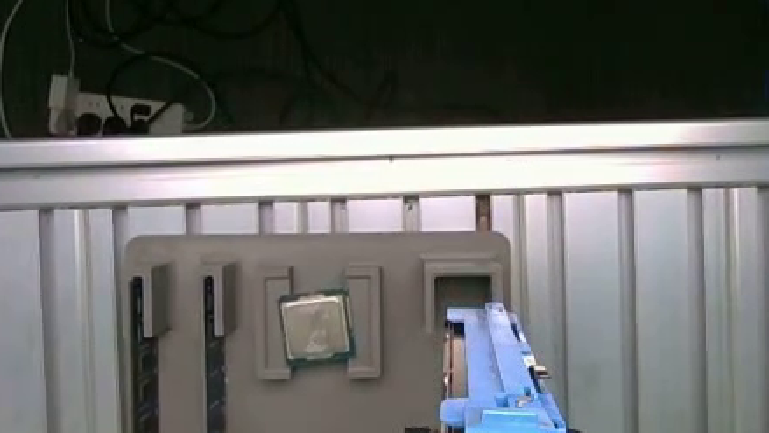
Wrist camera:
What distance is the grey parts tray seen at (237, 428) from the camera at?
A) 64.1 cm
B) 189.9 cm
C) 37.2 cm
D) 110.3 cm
C) 37.2 cm
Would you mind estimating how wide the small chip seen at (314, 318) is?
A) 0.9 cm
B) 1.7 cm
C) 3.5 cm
C) 3.5 cm
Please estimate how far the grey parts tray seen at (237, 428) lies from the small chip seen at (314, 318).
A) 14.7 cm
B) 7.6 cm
B) 7.6 cm
